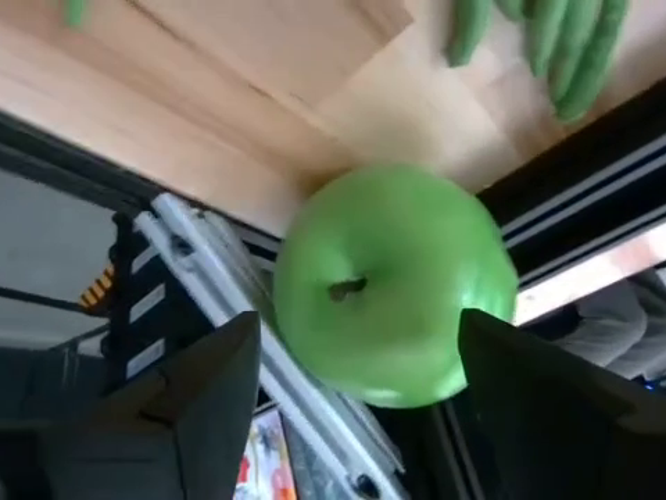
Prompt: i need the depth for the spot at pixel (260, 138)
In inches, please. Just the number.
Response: 5.9

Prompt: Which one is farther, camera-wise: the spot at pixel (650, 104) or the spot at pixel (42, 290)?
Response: spot at pixel (42, 290)

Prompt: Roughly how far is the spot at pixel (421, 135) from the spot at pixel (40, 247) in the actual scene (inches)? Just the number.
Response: 52.5

